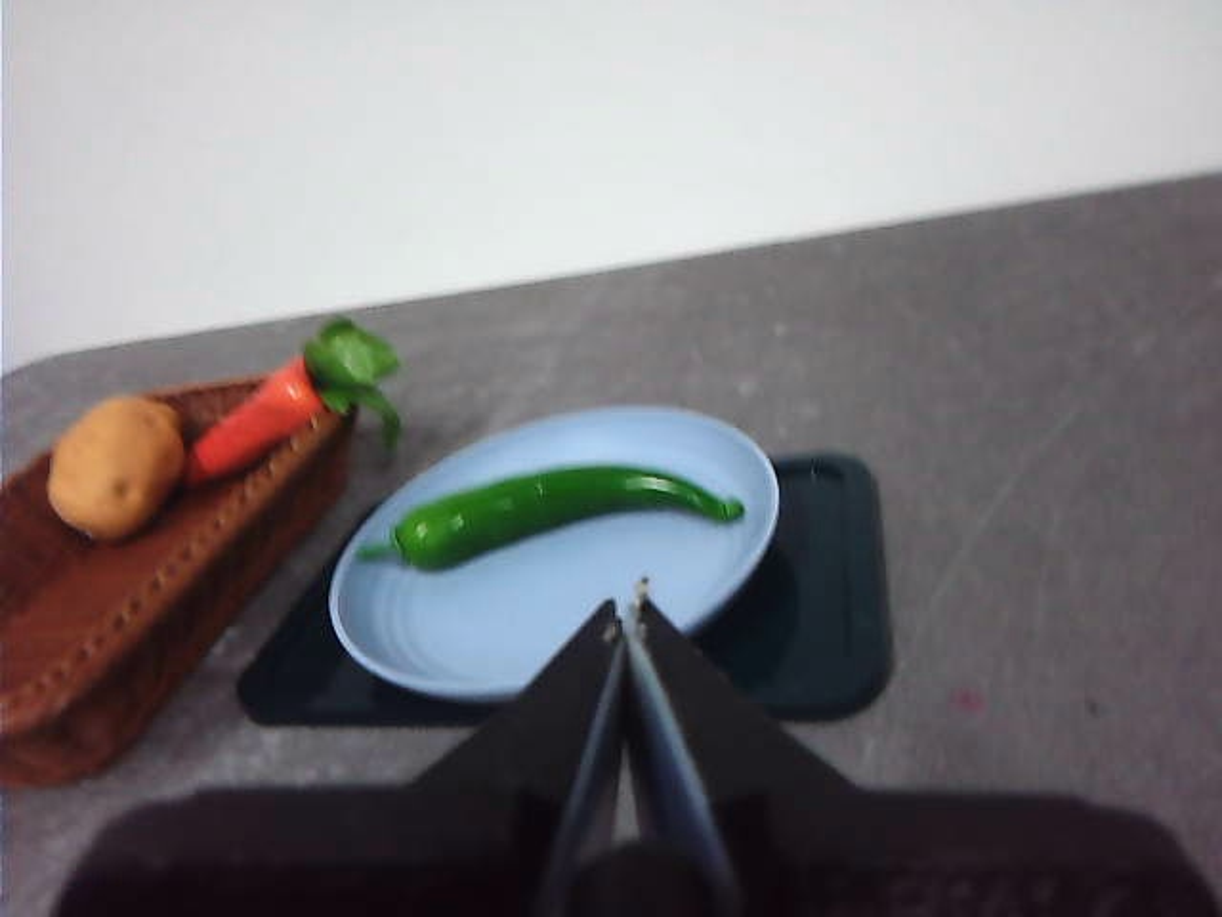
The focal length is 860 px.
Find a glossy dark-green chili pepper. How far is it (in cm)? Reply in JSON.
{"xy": [545, 511], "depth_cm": 40.6}
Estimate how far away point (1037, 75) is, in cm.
62.8
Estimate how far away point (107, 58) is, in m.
0.739
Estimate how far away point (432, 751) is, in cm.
32.3
